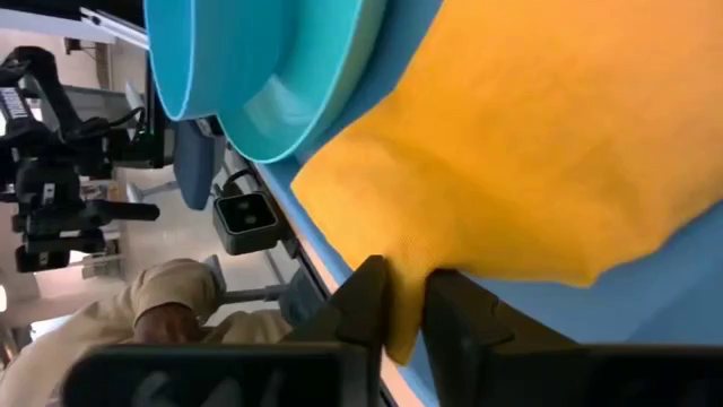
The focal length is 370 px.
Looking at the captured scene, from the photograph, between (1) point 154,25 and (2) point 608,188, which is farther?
(1) point 154,25

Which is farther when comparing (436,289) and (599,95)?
(599,95)

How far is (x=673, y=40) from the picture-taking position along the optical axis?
9.9 centimetres

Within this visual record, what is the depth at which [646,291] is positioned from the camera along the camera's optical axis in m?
0.119

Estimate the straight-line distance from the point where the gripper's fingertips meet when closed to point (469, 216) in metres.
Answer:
0.028

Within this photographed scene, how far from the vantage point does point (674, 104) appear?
0.101 m

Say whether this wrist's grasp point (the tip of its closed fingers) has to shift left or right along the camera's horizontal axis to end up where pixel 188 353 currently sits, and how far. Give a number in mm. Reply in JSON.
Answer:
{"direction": "left", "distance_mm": 27}

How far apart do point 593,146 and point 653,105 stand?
1.8 centimetres

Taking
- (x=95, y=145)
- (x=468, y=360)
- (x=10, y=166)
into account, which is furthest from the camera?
(x=95, y=145)

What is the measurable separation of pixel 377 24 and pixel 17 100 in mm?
783

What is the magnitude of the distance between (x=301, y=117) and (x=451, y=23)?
131mm

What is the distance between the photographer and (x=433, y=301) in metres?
0.086

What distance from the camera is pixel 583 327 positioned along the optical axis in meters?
0.137

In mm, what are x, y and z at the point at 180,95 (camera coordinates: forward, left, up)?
(270, 136, 83)

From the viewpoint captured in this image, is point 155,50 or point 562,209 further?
point 155,50

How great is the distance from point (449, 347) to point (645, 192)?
0.081m

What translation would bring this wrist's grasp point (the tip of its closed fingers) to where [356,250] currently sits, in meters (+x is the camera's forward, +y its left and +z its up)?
(0.008, 0.013, 0.005)

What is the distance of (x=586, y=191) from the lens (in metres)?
0.119

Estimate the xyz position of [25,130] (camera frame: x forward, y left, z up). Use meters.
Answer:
(0.550, 0.511, 0.117)

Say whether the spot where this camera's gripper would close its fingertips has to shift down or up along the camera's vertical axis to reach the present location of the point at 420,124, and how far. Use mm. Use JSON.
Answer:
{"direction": "up", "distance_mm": 53}

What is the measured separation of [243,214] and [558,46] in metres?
0.258

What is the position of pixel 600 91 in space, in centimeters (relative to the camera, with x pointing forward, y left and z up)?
(11.3, -7.4, 3.6)

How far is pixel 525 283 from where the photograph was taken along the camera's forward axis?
0.152 meters

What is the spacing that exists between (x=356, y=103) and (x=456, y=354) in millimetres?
173

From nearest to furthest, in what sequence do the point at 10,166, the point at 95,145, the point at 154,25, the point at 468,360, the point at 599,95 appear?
the point at 468,360 → the point at 599,95 → the point at 154,25 → the point at 10,166 → the point at 95,145

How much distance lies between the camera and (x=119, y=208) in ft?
1.829

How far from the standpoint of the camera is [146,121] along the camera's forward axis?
0.660m
